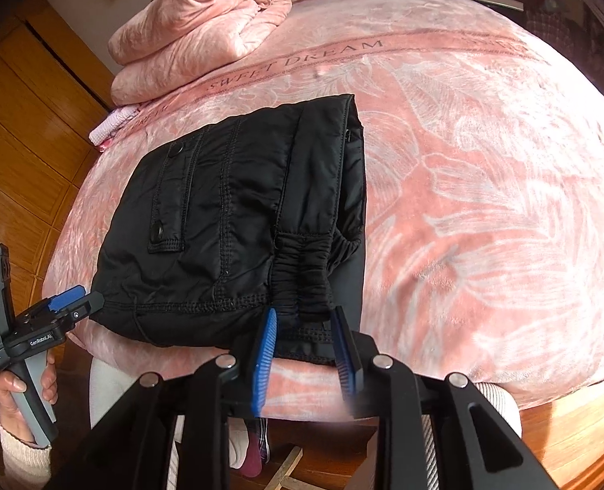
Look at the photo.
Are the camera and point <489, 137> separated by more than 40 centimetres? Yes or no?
No
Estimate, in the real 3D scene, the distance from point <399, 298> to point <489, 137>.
20.1 centimetres
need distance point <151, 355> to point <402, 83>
45.5 centimetres
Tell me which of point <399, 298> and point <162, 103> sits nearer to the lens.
Point <399, 298>
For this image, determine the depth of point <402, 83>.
27.5 centimetres
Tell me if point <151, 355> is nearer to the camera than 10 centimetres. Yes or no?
No
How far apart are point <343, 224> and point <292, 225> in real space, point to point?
3.5 centimetres
